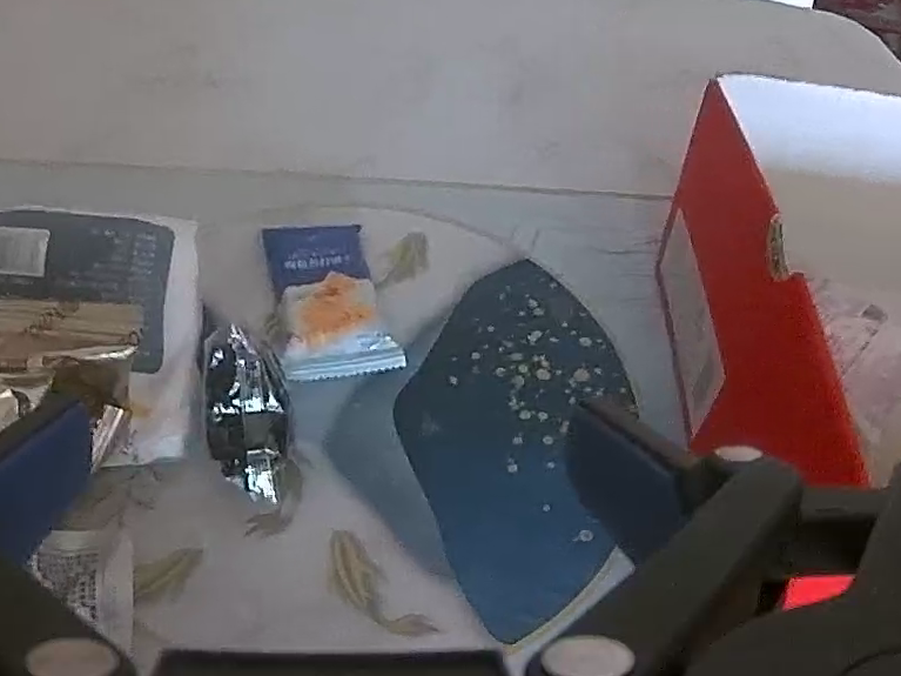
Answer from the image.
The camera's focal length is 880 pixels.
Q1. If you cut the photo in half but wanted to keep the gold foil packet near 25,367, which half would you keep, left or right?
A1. left

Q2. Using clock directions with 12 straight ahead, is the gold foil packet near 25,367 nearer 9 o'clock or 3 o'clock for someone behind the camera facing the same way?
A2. 9 o'clock

